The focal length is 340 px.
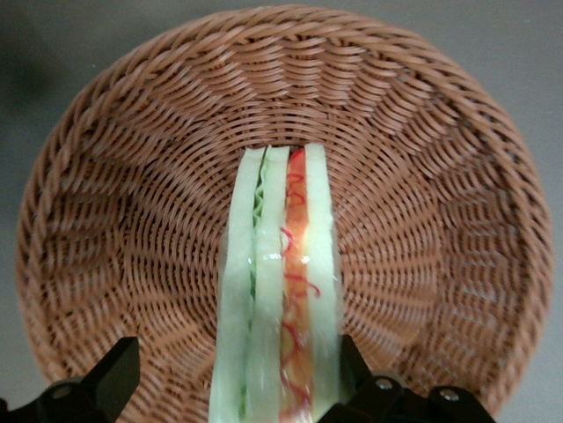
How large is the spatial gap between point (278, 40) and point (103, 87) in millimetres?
89

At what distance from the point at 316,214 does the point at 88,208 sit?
0.439 feet

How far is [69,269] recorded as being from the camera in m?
0.199

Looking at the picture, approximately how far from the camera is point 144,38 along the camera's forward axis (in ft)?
0.709

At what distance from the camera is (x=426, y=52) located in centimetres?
16.5

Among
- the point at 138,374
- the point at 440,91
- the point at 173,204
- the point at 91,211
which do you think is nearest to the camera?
the point at 138,374

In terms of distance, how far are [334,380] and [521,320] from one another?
0.427 ft

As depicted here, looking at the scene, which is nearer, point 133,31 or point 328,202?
point 328,202

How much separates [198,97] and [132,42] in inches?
2.68

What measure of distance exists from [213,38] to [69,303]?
17.0 cm

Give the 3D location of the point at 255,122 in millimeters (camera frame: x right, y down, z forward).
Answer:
(-18, -58, 211)

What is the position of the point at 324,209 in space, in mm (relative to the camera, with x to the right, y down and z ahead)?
(20, -3, 169)

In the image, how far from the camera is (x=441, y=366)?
22.3 cm

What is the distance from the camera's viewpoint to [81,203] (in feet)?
0.636

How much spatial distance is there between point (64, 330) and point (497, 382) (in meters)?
0.255

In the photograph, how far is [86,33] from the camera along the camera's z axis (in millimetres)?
215

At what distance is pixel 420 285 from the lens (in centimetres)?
23.0

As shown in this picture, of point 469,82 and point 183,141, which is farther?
point 183,141

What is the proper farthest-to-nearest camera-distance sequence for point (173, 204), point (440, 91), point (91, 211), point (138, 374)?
point (173, 204), point (91, 211), point (440, 91), point (138, 374)

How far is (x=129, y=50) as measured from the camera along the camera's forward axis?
0.712 ft

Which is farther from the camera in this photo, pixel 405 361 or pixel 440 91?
pixel 405 361

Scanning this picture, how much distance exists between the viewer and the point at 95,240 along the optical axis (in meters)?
0.210

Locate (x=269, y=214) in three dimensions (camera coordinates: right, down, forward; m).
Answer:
(-0.007, -0.001, 0.166)
